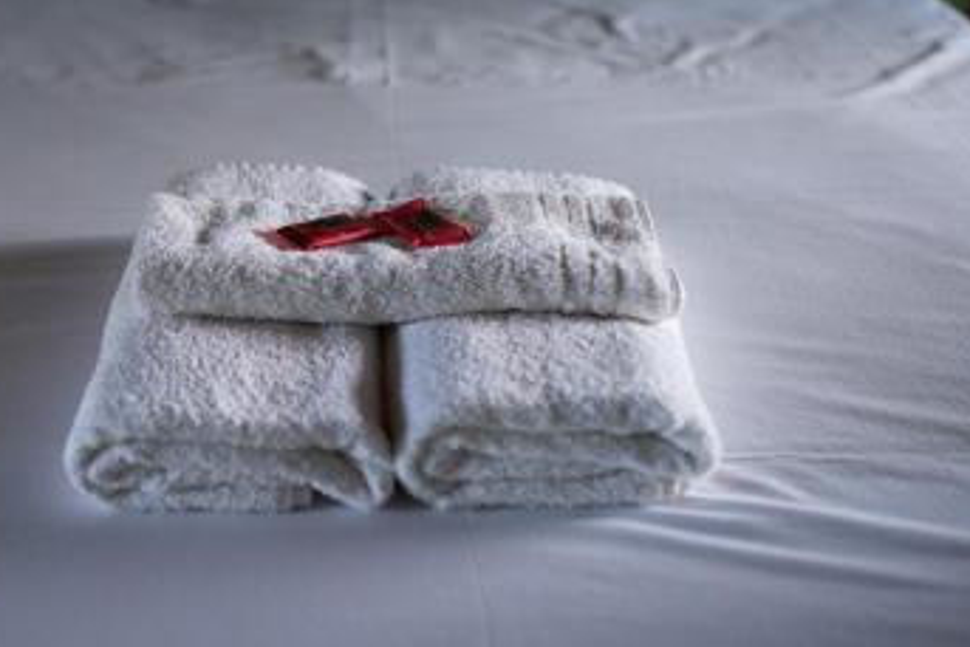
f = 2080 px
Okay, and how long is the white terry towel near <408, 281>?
0.39 m.
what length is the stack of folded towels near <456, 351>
0.42 m.
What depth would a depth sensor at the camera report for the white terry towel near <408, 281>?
1.55 m.
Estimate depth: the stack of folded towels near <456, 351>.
1.50 m.
